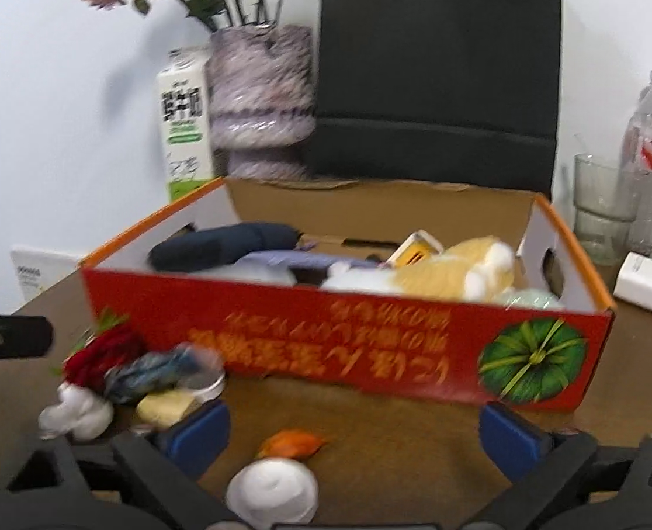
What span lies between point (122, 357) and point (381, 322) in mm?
156

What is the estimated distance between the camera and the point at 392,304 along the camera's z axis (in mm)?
210

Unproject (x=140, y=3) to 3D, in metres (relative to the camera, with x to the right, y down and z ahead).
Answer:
(-0.219, -0.308, 0.407)

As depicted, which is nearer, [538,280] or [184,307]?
[184,307]

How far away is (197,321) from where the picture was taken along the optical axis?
24.9 centimetres

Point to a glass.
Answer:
(602, 208)

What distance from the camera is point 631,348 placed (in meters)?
0.265

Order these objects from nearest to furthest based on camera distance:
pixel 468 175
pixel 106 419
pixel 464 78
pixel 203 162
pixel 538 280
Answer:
pixel 106 419
pixel 538 280
pixel 464 78
pixel 468 175
pixel 203 162

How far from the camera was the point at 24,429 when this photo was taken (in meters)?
0.216

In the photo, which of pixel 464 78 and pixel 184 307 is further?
pixel 464 78

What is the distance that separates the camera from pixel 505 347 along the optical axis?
206mm

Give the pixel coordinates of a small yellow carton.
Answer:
(415,250)

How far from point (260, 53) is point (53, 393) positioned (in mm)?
390

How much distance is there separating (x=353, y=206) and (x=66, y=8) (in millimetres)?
747

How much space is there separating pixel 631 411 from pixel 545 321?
0.334 ft

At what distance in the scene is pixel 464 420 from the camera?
8.69 inches

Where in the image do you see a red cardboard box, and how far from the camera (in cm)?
(357, 343), 22.8 cm

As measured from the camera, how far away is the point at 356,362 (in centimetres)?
23.4

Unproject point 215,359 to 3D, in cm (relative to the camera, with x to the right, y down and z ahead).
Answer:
(-6.5, 5.4, 24.3)

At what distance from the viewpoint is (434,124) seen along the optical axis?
0.420 metres
